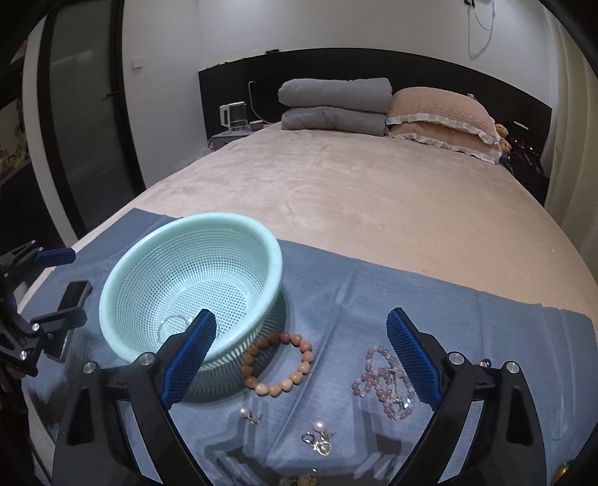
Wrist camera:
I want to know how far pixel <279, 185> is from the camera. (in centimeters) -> approximately 53.7 cm
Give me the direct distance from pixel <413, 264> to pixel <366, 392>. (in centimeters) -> approximately 19.7 cm
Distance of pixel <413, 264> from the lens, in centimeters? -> approximately 30.4 cm
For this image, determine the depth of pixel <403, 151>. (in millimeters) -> approximately 813 mm
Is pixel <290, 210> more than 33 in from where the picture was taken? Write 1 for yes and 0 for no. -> 0
